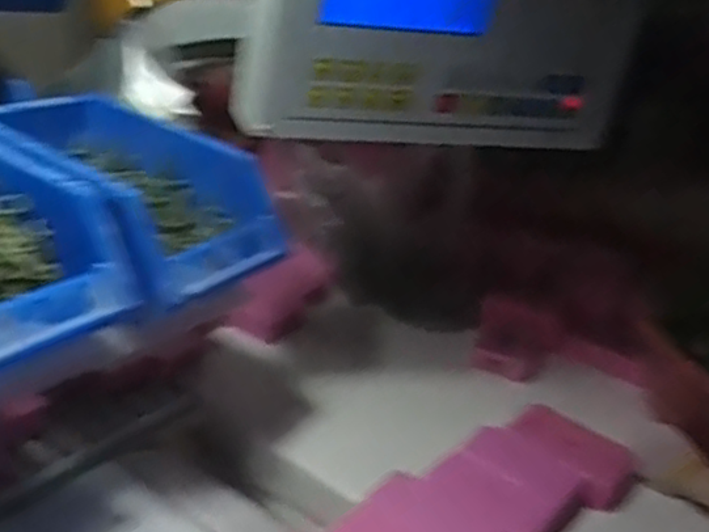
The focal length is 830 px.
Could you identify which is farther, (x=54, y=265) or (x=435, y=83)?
(x=435, y=83)

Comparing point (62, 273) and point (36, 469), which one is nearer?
point (62, 273)

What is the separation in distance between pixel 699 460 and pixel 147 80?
50.5 cm

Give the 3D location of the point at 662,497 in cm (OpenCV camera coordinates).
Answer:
(20.2, 15.2, 58.9)

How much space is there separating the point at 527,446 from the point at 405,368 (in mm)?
112

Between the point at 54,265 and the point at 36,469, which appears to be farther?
the point at 36,469

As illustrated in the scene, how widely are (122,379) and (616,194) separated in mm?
463

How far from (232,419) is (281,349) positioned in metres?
0.098

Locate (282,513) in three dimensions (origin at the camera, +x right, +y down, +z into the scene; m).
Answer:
(-0.045, 0.152, 0.520)

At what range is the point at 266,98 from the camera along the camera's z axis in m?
0.500

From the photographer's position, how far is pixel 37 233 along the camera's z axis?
16.53 inches

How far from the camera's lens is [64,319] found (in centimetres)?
38.2

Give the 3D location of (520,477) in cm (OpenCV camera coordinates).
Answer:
(10.4, 13.3, 55.3)

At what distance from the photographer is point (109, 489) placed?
0.476 meters

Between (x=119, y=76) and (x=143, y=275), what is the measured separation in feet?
1.104

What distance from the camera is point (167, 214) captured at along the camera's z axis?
48.6 cm

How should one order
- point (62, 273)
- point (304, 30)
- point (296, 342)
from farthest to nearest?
point (296, 342) > point (304, 30) > point (62, 273)

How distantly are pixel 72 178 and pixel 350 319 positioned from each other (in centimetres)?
35.5

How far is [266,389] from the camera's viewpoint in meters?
0.605

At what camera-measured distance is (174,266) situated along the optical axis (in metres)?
0.457

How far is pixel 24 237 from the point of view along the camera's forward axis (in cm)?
41.9

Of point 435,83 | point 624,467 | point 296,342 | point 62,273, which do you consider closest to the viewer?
point 62,273

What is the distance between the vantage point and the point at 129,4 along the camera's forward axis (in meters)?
0.689
